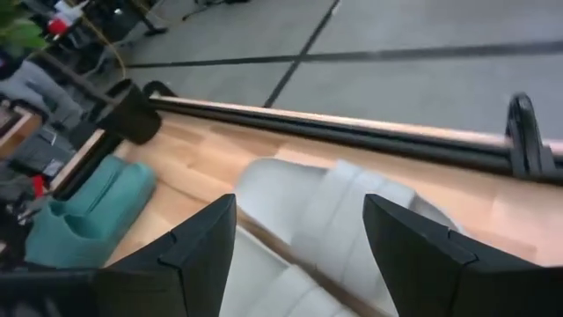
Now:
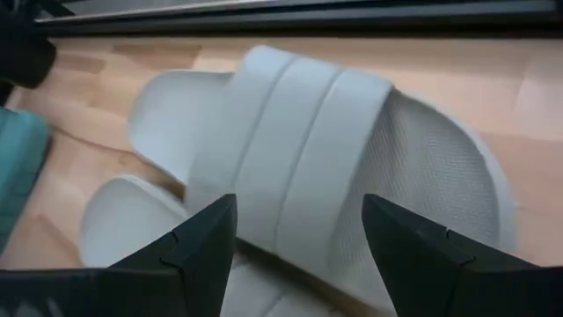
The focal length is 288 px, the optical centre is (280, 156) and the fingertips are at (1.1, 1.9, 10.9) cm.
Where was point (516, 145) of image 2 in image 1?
[488, 238]
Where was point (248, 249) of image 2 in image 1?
[325, 283]
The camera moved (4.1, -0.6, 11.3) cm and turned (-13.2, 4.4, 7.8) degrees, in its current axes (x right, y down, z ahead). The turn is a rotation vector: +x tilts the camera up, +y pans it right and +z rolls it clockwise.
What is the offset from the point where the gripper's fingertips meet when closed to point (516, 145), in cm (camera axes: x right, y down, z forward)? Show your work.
Match in image 1: (488, 238)
Lens distortion: small
With the camera's turn undone = (488, 238) rotated by (13.2, -4.4, -7.8) degrees = (455, 142)
Shift in x = 455 − 516 = -61 px
Pixels from centre = 455 − 280 = 175 px
Depth = (focal length × move right − pixels from centre × move ahead) ÷ shift = (288 × 4.1 − 175 × 11.3) ÷ (-61) = (1180.8 − 1977.5) ÷ (-61) = -796.7 ÷ (-61) = 13.1 cm
Right of the camera ≈ 10.9 cm
Down from the camera ≈ -0.5 cm
Offset = (right, down, depth) − fingertips = (10.9, -0.5, 13.1) − (1.1, 1.9, 10.9) = (9.8, -2.4, 2.2) cm
Between the fingers? no
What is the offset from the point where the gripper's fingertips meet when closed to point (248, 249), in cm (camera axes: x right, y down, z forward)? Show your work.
Match in image 1: (325, 283)
Lens distortion: small
With the camera's turn undone = (325, 283) rotated by (13.2, -4.4, -7.8) degrees = (311, 204)
Shift in x = 311 − 248 = 63 px
Pixels from centre = 311 − 280 = 31 px
Depth = (focal length × move right − pixels from centre × move ahead) ÷ shift = (288 × 4.1 − 31 × 11.3) ÷ 63 = (1180.8 − 350.3) ÷ 63 = 830.5 ÷ 63 = 13.2 cm
Right of the camera = (x − centre x) × depth ÷ focal length = (248 − 280) × 13.2 ÷ 288 = -1.5 cm
Down from the camera = (y − centre y) × depth ÷ focal length = (249 − 156) × 13.2 ÷ 288 = 4.3 cm
Offset = (right, down, depth) − fingertips = (-1.5, 4.3, 13.2) − (1.1, 1.9, 10.9) = (-2.6, 2.4, 2.3) cm
Between the fingers? no
